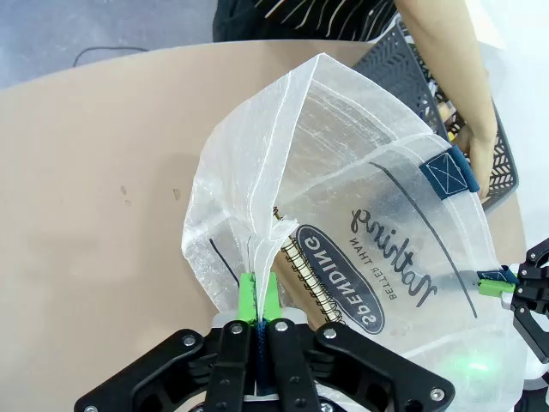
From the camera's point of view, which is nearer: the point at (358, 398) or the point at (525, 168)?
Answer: the point at (358, 398)
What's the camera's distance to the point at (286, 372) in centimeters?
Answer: 8.3 cm
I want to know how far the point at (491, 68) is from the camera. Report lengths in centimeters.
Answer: 106.7 cm
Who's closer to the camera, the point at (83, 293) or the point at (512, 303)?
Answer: the point at (512, 303)
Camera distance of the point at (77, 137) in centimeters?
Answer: 29.3 cm
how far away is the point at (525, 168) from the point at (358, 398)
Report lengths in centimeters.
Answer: 148.6 cm
